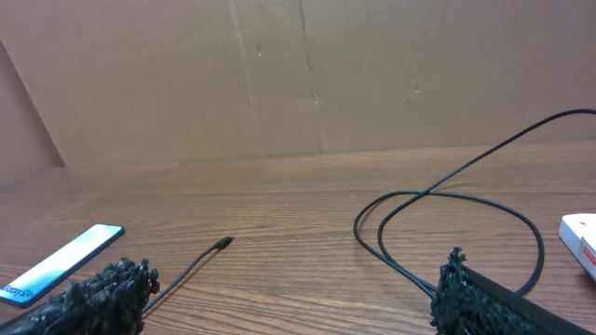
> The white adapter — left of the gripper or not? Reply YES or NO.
NO.
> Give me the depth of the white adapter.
30.9 cm.
